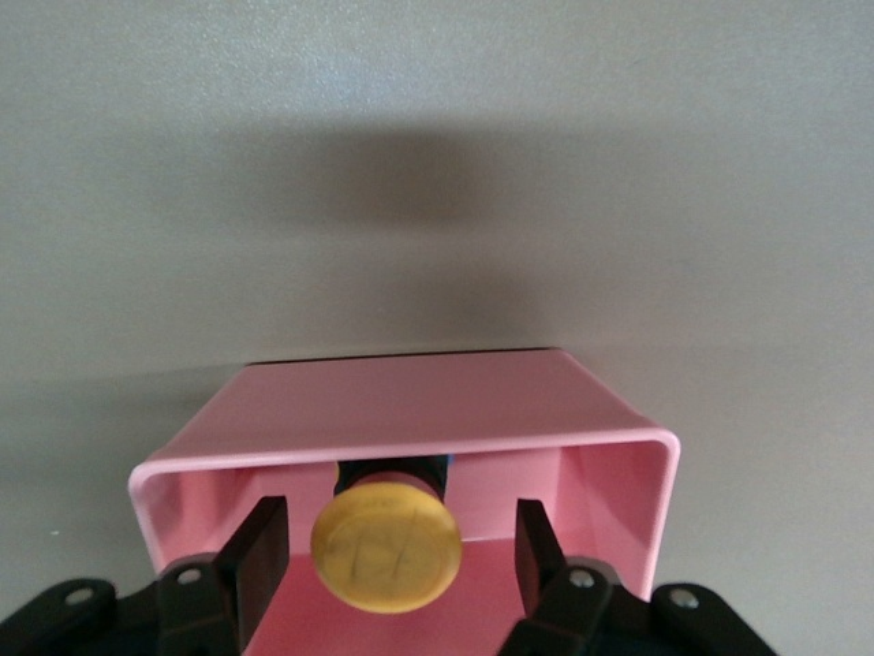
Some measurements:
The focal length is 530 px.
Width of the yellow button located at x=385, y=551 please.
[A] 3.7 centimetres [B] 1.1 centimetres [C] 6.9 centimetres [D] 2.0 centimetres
[A] 3.7 centimetres
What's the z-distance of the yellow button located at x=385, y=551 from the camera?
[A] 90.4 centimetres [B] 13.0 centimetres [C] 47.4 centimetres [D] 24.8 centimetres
[B] 13.0 centimetres
